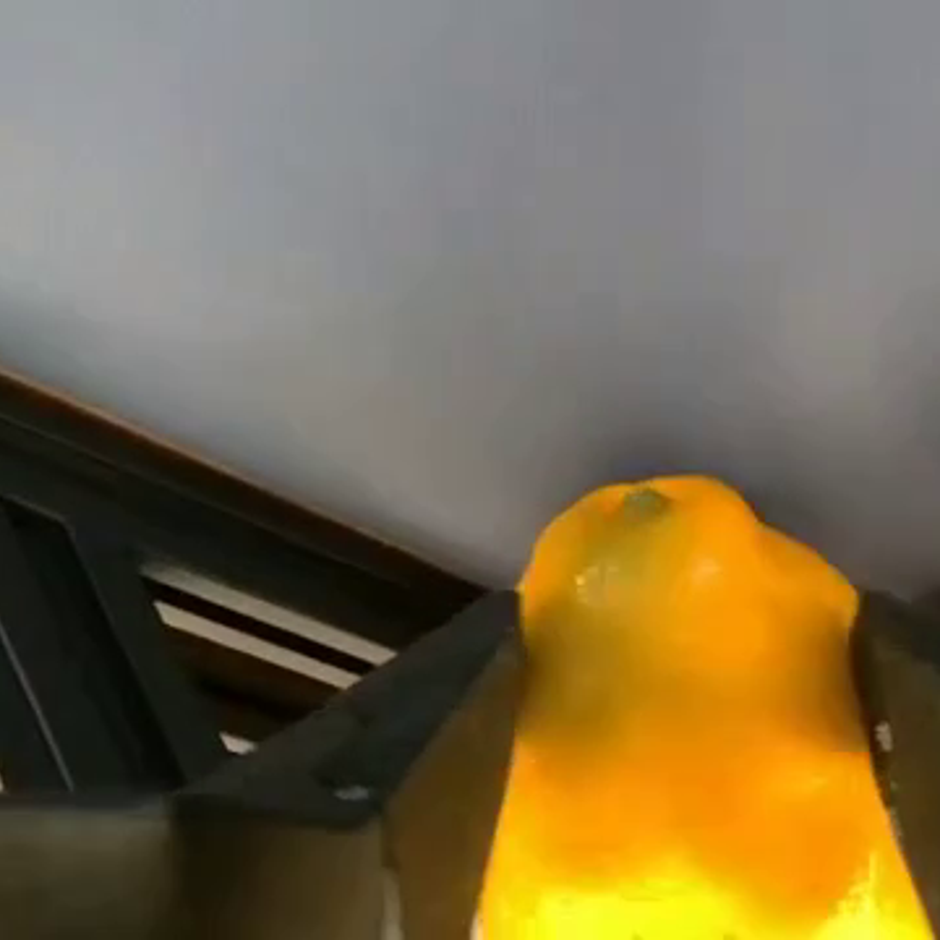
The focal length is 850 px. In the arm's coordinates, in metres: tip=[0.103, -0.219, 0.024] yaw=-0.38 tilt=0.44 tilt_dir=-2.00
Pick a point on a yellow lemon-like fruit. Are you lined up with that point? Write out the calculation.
Yellow lemon-like fruit: pixel (661, 706)
Where the gripper would land: (663, 626)
Gap right in the picture: about -0.001 m
Gap up in the picture: about 0.008 m, after correcting for the viewing angle (in raw pixels, the point is below the landing spot)
Picture right, in the arm's axes = (cos(yaw), sin(yaw)) = (cos(-0.38), sin(-0.38)) = (0.929, -0.371)
Picture up, in the arm's axes = (-sin(yaw), cos(yaw)) = (0.371, 0.929)
Move = gap right * picture right + gap up * picture up = -0.001 * (0.929, -0.371) + 0.008 * (0.371, 0.929) = (0.002, 0.008) m
Goal = tip + move = (0.103, -0.219) + (0.002, 0.008) = (0.105, -0.211) m
Distance to move = sqrt(0.002^2 + 0.008^2) = 0.008 m
Lined up (within 0.02 m)? 0.008 < 0.02, so yes
